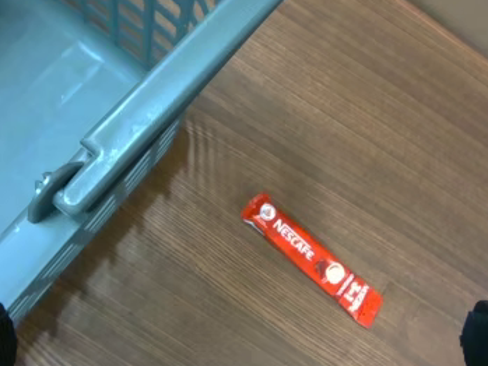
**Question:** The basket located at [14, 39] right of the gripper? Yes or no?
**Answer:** no

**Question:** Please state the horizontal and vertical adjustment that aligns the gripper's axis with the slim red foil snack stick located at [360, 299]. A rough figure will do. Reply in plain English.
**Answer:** In the gripper's frame, pointing the fingers straight at the slim red foil snack stick located at [360, 299] calls for a shift of 110mm right and 223mm down.

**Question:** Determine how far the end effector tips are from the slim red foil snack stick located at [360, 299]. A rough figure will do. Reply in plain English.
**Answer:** Measured from the fingertips, the slim red foil snack stick is 355mm away.

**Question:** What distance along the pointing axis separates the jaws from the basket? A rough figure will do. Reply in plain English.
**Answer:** Only counting the approach direction, the basket is forward of the fingertip plane by 354mm.

